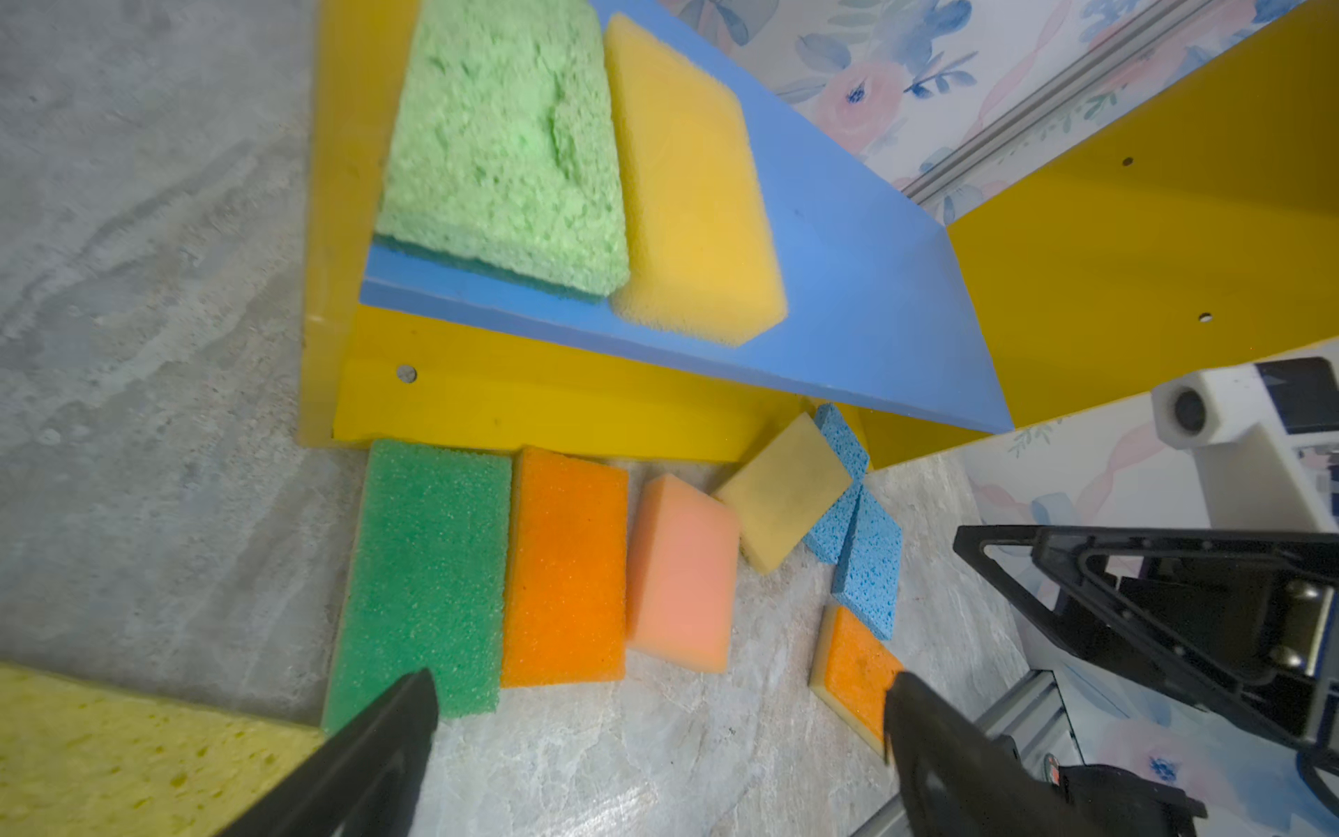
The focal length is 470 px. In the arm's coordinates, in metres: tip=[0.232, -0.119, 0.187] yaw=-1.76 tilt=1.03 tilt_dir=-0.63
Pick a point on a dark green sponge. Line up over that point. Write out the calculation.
Dark green sponge: pixel (424, 572)
Spot straight below the gripper: (451, 676)
Error right in the image ≈ -0.019 m
Error up in the image ≈ 0.041 m
Image right, in the arm's axes = (cos(yaw), sin(yaw)) = (cos(-1.76), sin(-1.76)) = (-0.188, -0.982)
Image up, in the arm's axes = (-sin(yaw), cos(yaw)) = (0.982, -0.188)
Move = error right × image right + error up × image up = -0.019 × (-0.188, -0.982) + 0.041 × (0.982, -0.188) = (0.044, 0.011) m
Target = tip + move = (0.232, -0.119) + (0.044, 0.011) = (0.276, -0.108) m
Length of the move = √(0.044² + 0.011²) = 0.045 m
Lined up to begin with (within 0.02 m)? 0.045 ≥ 0.02, so no
